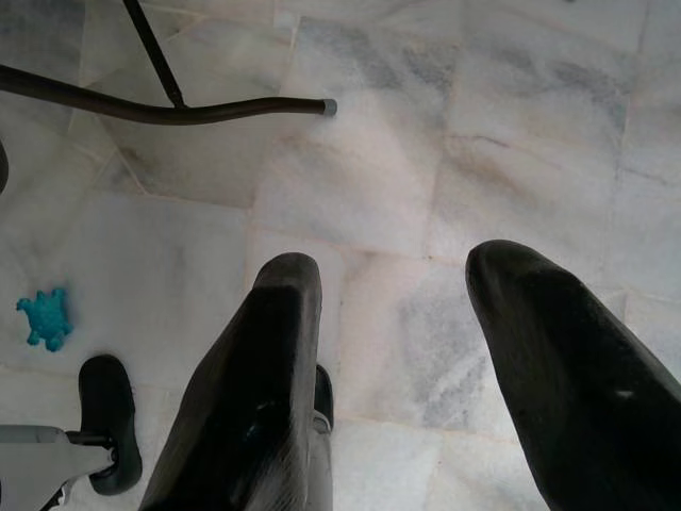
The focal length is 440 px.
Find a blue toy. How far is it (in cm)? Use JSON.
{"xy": [46, 317], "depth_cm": 62.9}
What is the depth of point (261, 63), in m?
0.696
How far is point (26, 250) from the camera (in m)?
0.657
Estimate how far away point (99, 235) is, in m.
0.661
